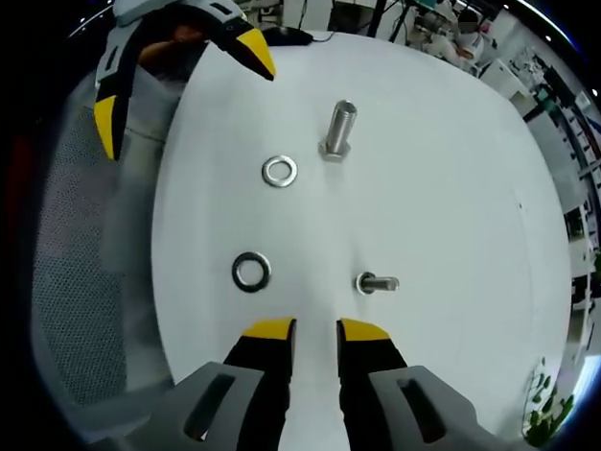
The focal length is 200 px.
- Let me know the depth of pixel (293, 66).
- Approximately 255 millimetres.
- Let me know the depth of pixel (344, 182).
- Approximately 197 millimetres.
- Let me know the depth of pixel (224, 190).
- Approximately 189 millimetres.
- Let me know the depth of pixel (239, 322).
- Approximately 157 millimetres.
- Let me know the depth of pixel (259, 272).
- Approximately 169 millimetres.
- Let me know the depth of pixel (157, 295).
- Approximately 158 millimetres.
